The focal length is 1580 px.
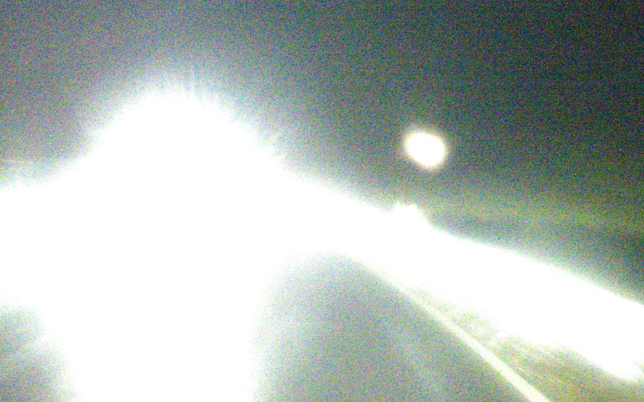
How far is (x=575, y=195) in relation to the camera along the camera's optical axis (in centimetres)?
3590

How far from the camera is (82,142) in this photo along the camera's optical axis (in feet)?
185

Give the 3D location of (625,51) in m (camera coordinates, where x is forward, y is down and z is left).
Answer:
(68.54, -6.48, -13.25)

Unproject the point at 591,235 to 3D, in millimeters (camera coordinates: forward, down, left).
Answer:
(28488, 617, -4893)

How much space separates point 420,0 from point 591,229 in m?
12.3

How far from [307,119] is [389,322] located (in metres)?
5.53

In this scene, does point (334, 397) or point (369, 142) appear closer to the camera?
point (334, 397)

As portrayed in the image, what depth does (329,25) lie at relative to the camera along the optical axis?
3984cm

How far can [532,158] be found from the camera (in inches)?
1560

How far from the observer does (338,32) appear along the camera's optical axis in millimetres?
39753

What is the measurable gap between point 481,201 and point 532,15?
15.8ft

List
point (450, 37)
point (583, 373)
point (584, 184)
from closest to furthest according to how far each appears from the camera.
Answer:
point (583, 373) < point (584, 184) < point (450, 37)

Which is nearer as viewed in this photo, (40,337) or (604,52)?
(40,337)

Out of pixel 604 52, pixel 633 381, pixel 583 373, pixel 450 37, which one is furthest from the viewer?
pixel 604 52

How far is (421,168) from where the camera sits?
39965mm

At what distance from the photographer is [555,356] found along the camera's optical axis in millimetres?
13447

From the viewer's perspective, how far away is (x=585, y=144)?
4278 cm

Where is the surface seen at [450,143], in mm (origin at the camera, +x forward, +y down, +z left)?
(39775, -1453, -3255)

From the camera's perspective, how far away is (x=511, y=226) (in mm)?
39711

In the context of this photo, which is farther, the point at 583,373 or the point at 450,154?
the point at 450,154

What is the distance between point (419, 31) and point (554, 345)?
2614 centimetres

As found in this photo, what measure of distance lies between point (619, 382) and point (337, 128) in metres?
28.6

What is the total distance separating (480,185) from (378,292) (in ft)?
12.3
